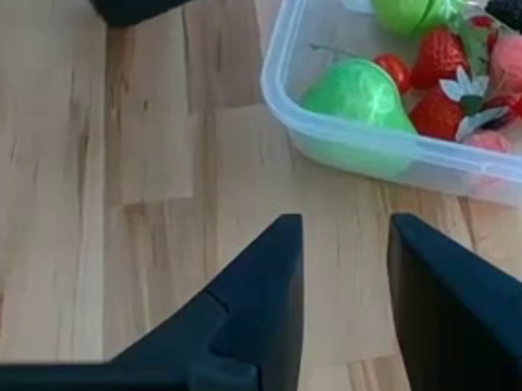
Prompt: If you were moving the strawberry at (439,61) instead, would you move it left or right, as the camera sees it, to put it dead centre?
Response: left

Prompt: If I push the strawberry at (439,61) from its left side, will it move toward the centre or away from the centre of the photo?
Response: away from the centre

